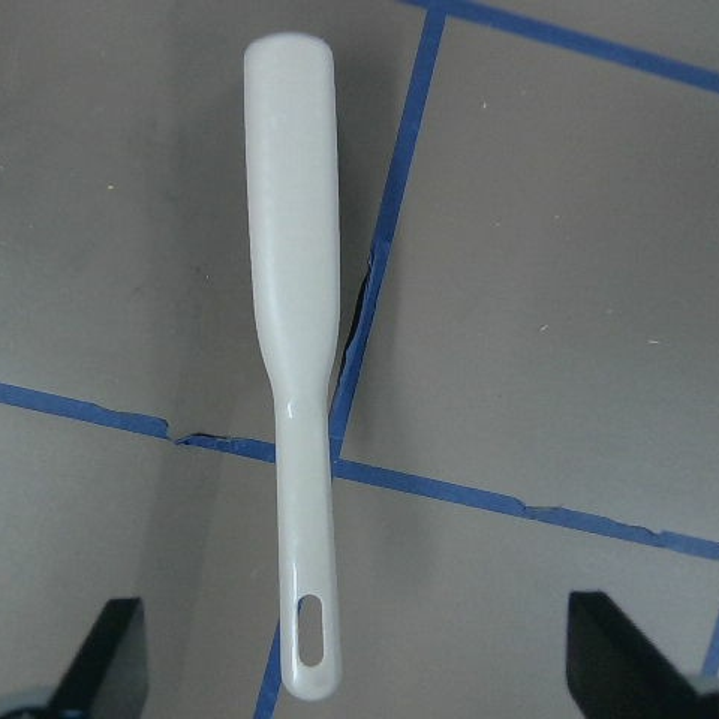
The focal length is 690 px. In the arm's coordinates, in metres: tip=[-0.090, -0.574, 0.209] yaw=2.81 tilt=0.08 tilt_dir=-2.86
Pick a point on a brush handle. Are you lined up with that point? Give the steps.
Brush handle: pixel (289, 75)
Spot straight below the gripper: (312, 484)
Offset right in the image ~ -0.007 m
Offset up in the image ~ 0.171 m
Image right, in the arm's axes = (cos(yaw), sin(yaw)) = (cos(2.81), sin(2.81)) = (-0.946, 0.326)
Image up, in the arm's axes = (-sin(yaw), cos(yaw)) = (-0.326, -0.946)
Move = offset right * image right + offset up * image up = -0.007 * (-0.946, 0.326) + 0.171 * (-0.326, -0.946) = (-0.049, -0.164) m
Target = tip + move = (-0.090, -0.574) + (-0.049, -0.164) = (-0.139, -0.738) m
Length of the move = sqrt((-0.049)**2 + (-0.164)**2) = 0.171 m
Lined up (within 0.02 m)? 0.171 >= 0.02, so no
